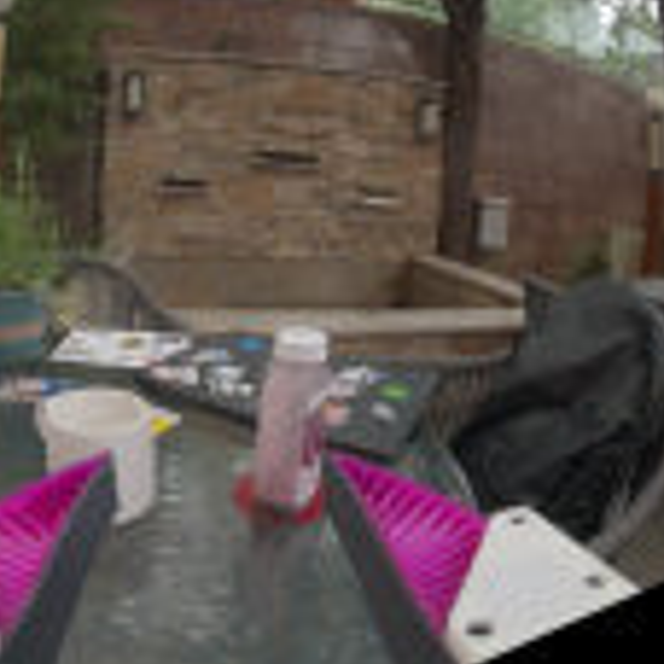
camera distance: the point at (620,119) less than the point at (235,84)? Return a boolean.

False

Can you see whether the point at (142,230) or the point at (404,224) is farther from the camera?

The point at (404,224)

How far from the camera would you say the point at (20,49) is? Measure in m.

2.28 meters

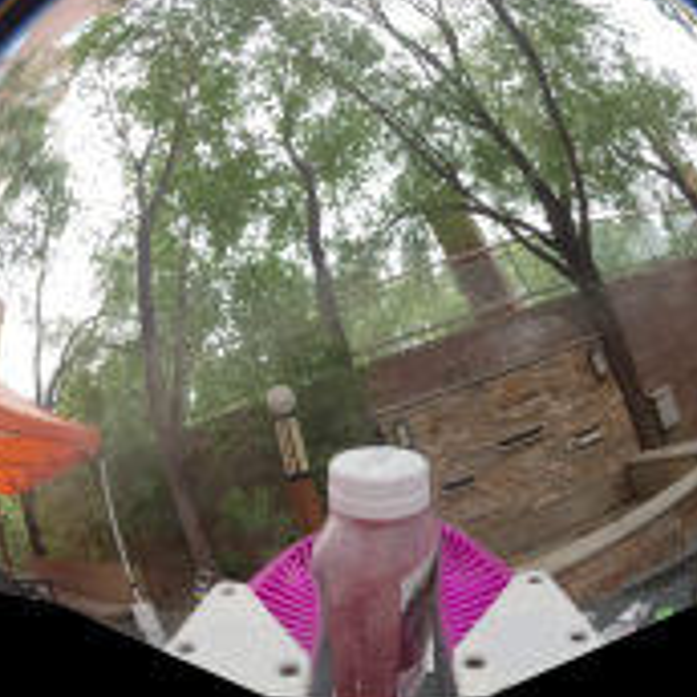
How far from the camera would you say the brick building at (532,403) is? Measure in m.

3.10 meters

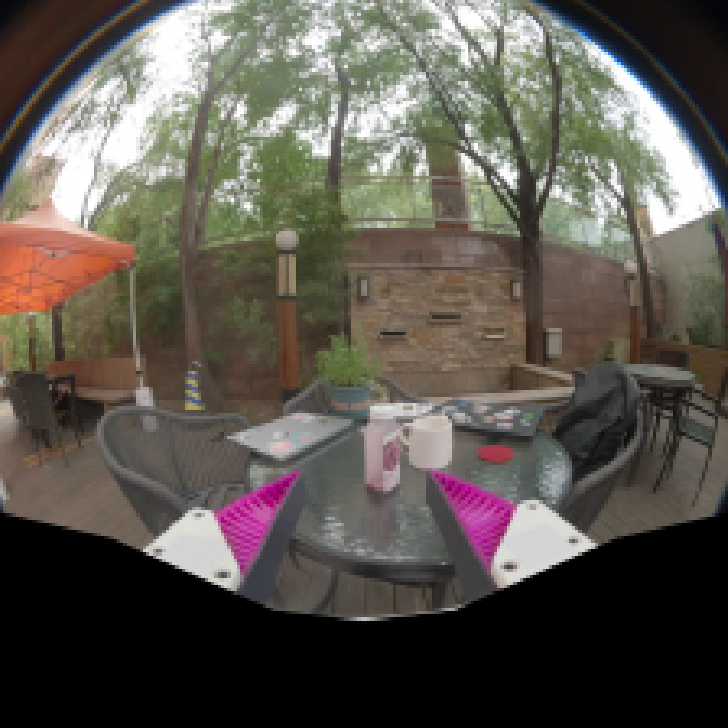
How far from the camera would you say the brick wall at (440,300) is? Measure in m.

3.68 meters

